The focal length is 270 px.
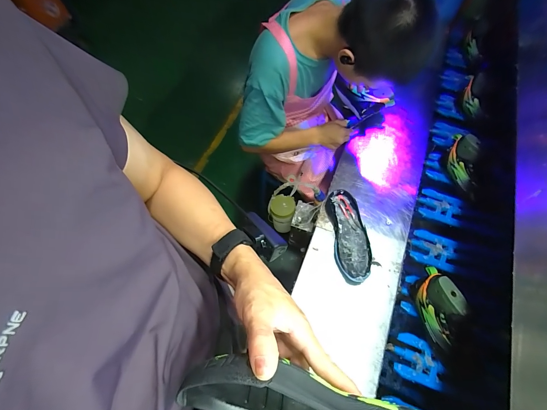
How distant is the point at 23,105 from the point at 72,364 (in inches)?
6.97

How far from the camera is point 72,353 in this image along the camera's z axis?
18.5cm

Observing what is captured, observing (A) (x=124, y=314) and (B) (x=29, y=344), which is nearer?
(B) (x=29, y=344)

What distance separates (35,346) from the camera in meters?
0.168

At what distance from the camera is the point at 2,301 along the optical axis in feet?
0.506

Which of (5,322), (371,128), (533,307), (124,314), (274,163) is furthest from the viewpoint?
(274,163)

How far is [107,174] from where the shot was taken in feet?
0.748

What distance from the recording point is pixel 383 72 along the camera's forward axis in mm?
576

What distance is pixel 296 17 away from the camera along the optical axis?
64.4cm

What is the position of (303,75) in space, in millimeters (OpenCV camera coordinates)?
(79, -334, 703)

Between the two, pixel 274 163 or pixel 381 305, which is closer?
pixel 381 305

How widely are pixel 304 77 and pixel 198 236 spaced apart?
550mm

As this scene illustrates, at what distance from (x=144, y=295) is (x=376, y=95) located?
0.835 m

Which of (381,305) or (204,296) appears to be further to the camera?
(381,305)

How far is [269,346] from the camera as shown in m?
0.218

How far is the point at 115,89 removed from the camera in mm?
279

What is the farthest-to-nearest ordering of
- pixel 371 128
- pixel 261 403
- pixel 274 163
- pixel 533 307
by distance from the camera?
pixel 274 163 > pixel 371 128 > pixel 533 307 > pixel 261 403

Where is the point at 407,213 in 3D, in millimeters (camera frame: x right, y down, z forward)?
(373, 25, 729)

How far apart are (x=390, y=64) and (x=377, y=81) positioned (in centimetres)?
7.2

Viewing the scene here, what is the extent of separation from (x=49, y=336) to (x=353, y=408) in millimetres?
230

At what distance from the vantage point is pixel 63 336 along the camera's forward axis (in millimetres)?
181

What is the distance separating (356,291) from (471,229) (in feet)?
1.311

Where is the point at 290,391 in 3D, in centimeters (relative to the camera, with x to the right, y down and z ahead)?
(1.4, 15.1, 21.2)
